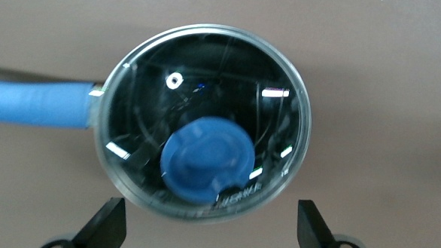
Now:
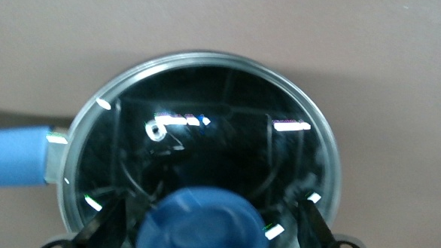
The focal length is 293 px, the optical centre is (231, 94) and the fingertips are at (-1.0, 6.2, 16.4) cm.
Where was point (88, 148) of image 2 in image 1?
[115, 101]
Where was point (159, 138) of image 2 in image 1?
[177, 86]
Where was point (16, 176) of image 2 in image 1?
[66, 120]
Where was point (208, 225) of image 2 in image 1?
[212, 148]
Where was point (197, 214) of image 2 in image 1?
[205, 137]
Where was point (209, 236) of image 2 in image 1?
[212, 157]
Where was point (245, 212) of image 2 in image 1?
[240, 138]
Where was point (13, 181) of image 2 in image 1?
[64, 124]
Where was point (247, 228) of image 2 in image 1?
[240, 152]
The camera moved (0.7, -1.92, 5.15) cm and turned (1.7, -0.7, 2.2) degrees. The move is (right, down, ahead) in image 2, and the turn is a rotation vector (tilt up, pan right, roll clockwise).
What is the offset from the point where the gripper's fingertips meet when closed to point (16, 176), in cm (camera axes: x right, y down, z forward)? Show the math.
Same point in image 1: (66, 120)
Lens distortion: small
Without the rotation = (66, 120) rotated by (-1.7, 0.7, -2.2) degrees = (71, 135)
Disparity in x = 71 - 16 = 55 px
Pixels from centre = 71 - 231 = -160 px
Depth = (focal length × move right - pixels from centre × move ahead) / disparity = (293 × 0.7 - (-160) × 5.15) / 55 = (205.1 - (-824)) / 55 = 1029.1 / 55 = 18.7 cm
Right of the camera ≈ -13.9 cm
Down from the camera ≈ 5.3 cm
From the fingertips = (right, down, depth) - fingertips = (-13.9, 5.3, 18.7) - (-1.0, 6.2, 16.4) = (-12.9, -0.9, 2.3) cm
Would the fingertips close on that exact spot? no
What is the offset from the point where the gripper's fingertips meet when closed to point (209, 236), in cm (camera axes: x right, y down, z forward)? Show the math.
Same point in image 1: (212, 157)
Lens distortion: small
Without the rotation = (212, 157) rotated by (-1.7, 0.7, -2.2) degrees = (218, 167)
Disparity in y = 167 - 236 = -69 px
Pixels from centre = 167 - 94 = 73 px
Depth = (focal length × move down - pixels from centre × move ahead) / disparity = (293 × (-1.92) - 73 × 5.15) / (-69) = (-562.56 - 375.95) / (-69) = -938.51 / (-69) = 13.6 cm
Right of the camera = (x - centre x) × depth / focal length = (209 - 231) × 13.6 / 293 = -1.0 cm
Down from the camera = (y - centre y) × depth / focal length = (236 - 94) × 13.6 / 293 = 6.6 cm
From the fingertips = (right, down, depth) - fingertips = (-1.0, 6.6, 13.6) - (-1.0, 6.2, 16.4) = (0.0, 0.4, -2.8) cm
Would the fingertips close on that exact spot? maybe
